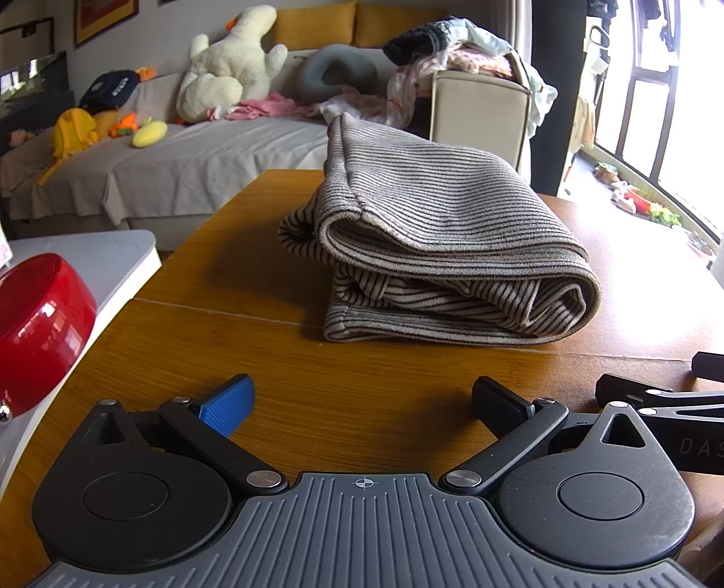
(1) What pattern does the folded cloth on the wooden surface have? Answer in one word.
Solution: Striped
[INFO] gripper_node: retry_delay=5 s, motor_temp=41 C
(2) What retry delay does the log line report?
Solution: The log line reports a retry delay of 5 s.
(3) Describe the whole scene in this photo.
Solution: A folded piece of fabric rests on a brown wooden table in front of a black gripper, with a shiny red object on a white surface to the left. Behind the table is a grey-covered sofa or bed holding a large cream stuffed toy, other soft items and a pile of clothes. Bright light comes in through large windows on the right.
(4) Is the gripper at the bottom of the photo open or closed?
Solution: The gripper is open.
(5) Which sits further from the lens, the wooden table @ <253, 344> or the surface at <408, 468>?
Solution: the wooden table @ <253, 344>
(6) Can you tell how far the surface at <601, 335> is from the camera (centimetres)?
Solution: approx. 18 cm
